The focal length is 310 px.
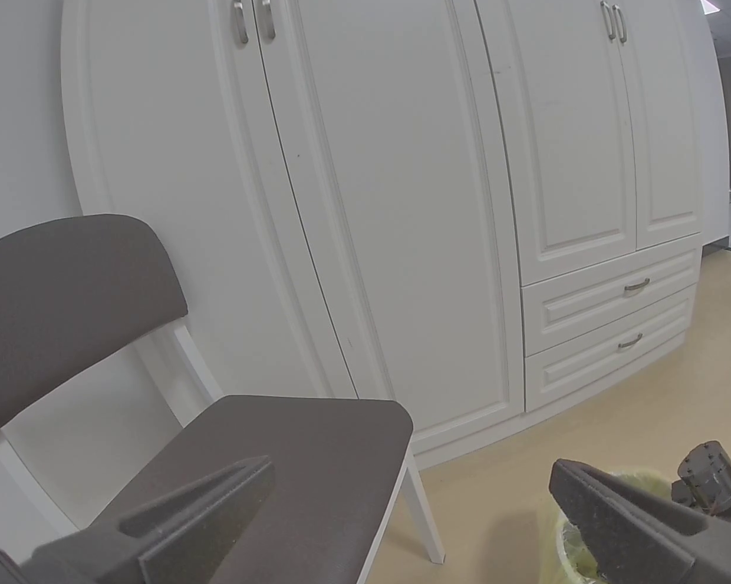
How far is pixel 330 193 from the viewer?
1.684 feet

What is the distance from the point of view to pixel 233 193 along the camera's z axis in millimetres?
492

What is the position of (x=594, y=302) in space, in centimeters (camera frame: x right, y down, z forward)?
(57.6, 1.7, 64.2)

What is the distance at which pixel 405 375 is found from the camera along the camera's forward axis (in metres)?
0.630

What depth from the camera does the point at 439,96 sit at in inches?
19.14

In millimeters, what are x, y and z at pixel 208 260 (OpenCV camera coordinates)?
(-275, -57, 515)

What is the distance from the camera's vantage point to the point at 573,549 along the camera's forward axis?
0.267 m

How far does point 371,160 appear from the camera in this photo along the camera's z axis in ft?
1.662

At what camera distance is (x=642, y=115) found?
0.525m

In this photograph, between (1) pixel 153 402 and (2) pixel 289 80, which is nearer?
(2) pixel 289 80

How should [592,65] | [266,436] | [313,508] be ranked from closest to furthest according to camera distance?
[313,508], [266,436], [592,65]

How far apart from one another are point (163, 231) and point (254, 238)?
167 mm

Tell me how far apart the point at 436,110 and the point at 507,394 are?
657 millimetres

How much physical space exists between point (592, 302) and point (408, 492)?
0.630m

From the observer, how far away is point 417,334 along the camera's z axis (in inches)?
23.90

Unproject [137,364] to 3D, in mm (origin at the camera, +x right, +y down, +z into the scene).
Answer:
(-601, 174, 699)

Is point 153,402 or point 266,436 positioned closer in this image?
point 266,436

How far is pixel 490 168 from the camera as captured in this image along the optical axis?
532 millimetres

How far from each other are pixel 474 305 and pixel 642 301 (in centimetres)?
57.5

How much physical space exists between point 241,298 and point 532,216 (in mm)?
590

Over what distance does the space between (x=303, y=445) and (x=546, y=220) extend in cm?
61.6

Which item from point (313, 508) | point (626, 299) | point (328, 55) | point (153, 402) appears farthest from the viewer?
point (153, 402)

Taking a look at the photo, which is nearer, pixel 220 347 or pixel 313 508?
pixel 313 508
